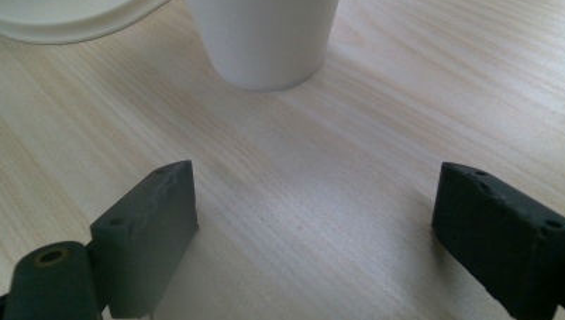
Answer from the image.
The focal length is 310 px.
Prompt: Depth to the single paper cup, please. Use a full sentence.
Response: Relative to the camera, the single paper cup sits at a depth of 11.1 centimeters.

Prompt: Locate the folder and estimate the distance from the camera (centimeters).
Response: I don't see any folder in this image.

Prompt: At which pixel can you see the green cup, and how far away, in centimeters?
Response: This photo doesn't show any green cup.

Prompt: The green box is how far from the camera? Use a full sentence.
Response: I can't find the green box in this picture.

